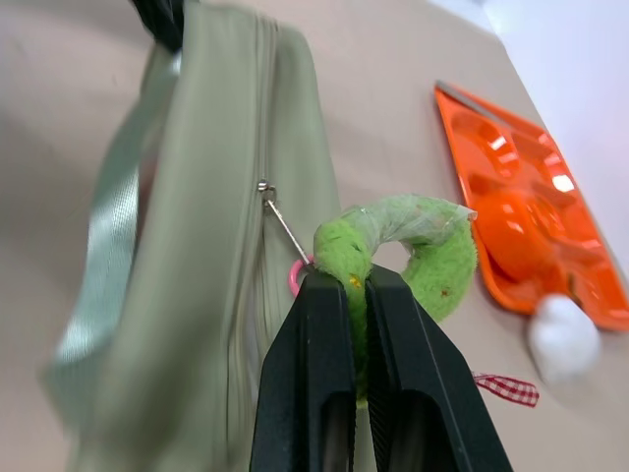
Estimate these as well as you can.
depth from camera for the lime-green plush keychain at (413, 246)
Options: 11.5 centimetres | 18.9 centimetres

11.5 centimetres

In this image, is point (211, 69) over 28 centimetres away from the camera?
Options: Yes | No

No

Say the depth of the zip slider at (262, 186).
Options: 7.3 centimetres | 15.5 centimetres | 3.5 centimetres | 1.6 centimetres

15.5 centimetres

